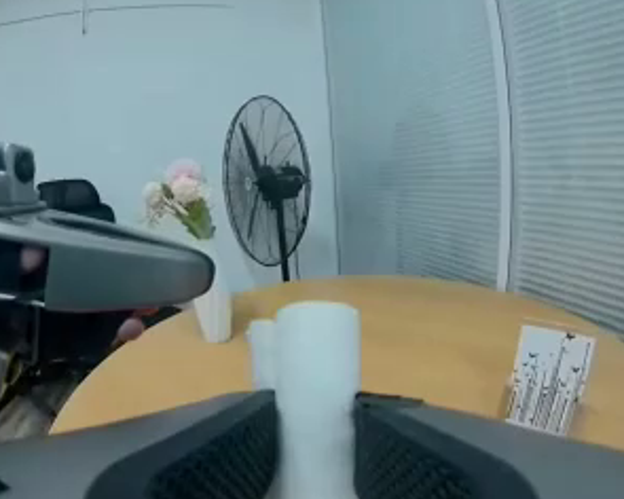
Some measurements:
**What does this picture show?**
A gripper's dark, ridged jaws are around a white cylindrical object at a round wooden table, with a vase of flowers and a black fan beyond.

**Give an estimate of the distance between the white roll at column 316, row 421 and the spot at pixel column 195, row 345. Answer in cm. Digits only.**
57.5

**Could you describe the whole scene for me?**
This is an indoor room with a pale wall, window blinds on the right and a round wooden table in the middle. A white vase of pink and white flowers and a white card-like item with a black pattern are on the table, and a black standing fan is behind it. In the foreground, a gripper has a white cylinder between its jaws, and another grey mechanical arm reaches in from the left.

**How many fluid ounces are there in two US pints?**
Two US pints equal 32 US fluid ounces.

